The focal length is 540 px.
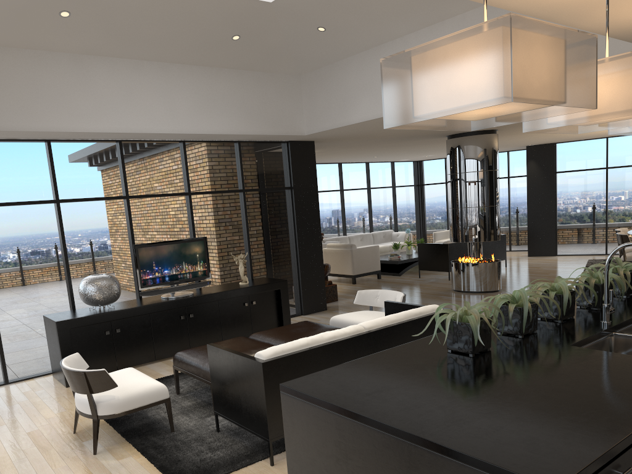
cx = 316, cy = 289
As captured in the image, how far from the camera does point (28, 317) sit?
6368 mm

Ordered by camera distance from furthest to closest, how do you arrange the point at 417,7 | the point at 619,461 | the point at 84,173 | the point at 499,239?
the point at 499,239 → the point at 84,173 → the point at 417,7 → the point at 619,461

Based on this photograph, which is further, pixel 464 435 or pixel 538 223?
pixel 538 223

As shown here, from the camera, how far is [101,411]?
420cm

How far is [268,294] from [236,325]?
65cm

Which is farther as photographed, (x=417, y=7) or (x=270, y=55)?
(x=270, y=55)

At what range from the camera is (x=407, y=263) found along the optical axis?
41.0 ft

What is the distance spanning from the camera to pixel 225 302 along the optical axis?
717 centimetres

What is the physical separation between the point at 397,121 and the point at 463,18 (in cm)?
428

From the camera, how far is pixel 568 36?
1814 millimetres

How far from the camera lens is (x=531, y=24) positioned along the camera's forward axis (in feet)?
5.50

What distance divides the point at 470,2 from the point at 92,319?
202 inches

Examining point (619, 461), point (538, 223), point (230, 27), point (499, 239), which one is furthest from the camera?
point (538, 223)

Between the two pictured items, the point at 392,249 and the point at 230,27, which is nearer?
the point at 230,27

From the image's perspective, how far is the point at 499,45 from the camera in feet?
5.42

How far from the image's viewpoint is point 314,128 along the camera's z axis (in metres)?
7.63

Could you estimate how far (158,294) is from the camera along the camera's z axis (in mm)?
6814

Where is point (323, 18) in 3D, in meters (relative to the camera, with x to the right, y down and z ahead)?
(0.08, -2.99, 6.02)

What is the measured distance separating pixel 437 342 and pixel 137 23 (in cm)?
487

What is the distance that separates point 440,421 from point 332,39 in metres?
5.83

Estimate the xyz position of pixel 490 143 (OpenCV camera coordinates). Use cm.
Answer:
(289, -241, 903)

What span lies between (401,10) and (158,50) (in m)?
2.74

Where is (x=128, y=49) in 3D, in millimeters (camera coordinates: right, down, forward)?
(-2075, -2652, 6017)
